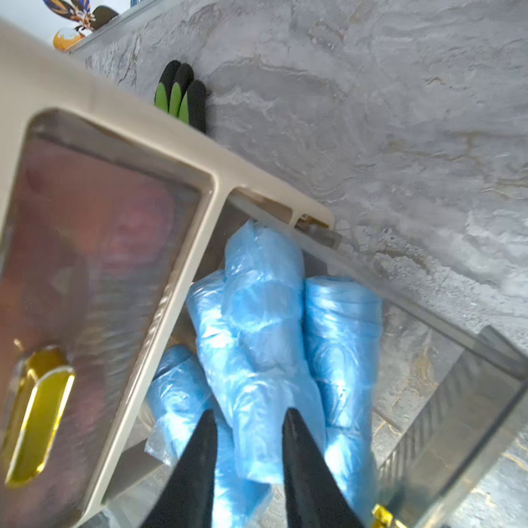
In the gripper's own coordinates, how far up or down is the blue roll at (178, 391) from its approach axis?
Move the gripper 62 mm down.
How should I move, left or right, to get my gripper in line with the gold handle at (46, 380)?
Left, that's it.
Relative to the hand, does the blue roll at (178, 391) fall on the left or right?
Left, no doubt.
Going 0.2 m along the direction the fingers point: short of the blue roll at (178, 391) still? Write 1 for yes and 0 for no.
0
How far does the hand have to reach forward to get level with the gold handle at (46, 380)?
5 mm along the approach axis.
